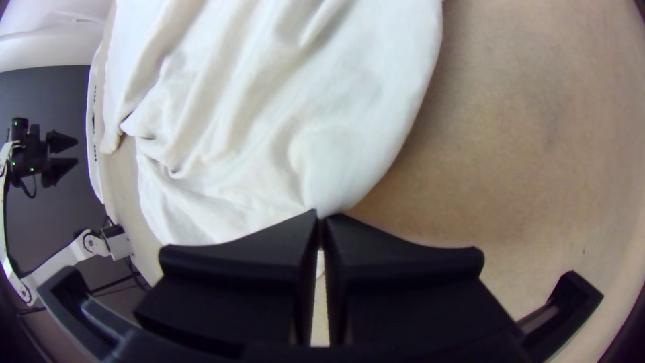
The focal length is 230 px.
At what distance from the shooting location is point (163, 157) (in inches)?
5.86

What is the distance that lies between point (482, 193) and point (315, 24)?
0.102m

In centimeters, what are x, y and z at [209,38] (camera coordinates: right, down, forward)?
(-7.4, -7.5, 12.3)

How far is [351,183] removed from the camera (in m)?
0.094

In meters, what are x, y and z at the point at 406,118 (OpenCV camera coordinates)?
(0.032, -0.014, 0.084)

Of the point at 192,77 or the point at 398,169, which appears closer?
the point at 398,169

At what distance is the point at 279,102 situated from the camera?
0.348ft

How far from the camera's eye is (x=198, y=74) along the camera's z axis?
124 millimetres

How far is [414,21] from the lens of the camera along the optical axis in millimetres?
75

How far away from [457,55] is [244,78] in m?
0.098

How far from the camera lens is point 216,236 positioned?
135mm

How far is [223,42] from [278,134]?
68mm

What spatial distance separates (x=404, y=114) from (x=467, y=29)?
0.049 metres

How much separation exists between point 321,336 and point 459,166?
145mm

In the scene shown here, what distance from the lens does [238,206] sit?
0.127 m

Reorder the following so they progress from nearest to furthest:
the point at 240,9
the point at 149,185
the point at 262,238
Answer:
1. the point at 262,238
2. the point at 240,9
3. the point at 149,185

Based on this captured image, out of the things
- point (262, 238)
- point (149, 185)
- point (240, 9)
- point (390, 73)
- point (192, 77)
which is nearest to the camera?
point (262, 238)

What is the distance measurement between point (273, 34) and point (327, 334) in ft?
0.607

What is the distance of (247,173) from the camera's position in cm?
11.6

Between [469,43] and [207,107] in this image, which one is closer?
[469,43]

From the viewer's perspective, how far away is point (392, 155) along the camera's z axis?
0.089 m

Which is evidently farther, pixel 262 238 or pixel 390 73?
pixel 390 73

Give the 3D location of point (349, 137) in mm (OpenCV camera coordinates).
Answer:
(11, -7, 94)
